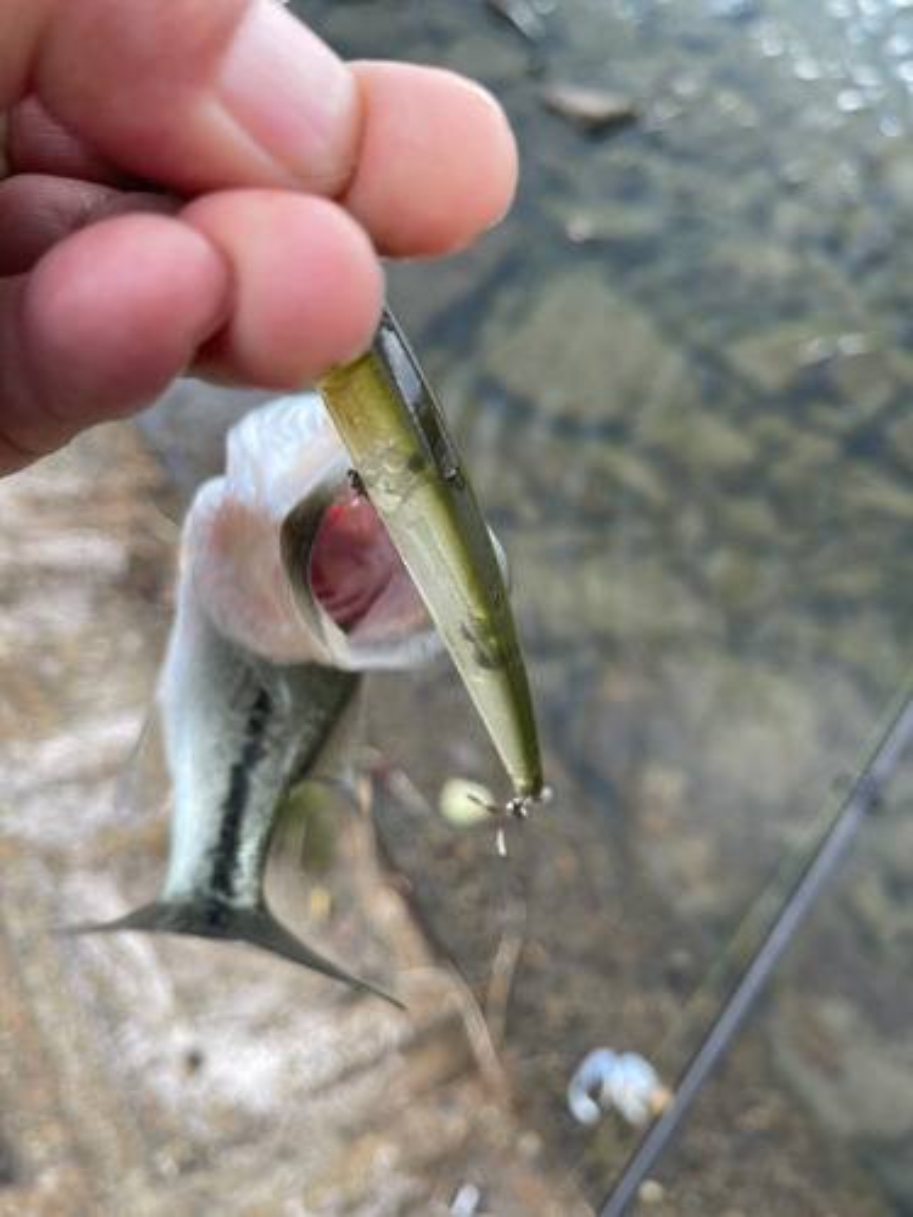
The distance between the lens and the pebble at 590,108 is 139cm.
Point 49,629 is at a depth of 98cm.
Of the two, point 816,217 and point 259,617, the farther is point 816,217.
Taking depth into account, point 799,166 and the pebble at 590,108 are 25cm apart.
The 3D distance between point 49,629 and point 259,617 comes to 46cm.
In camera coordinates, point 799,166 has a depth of 131cm.
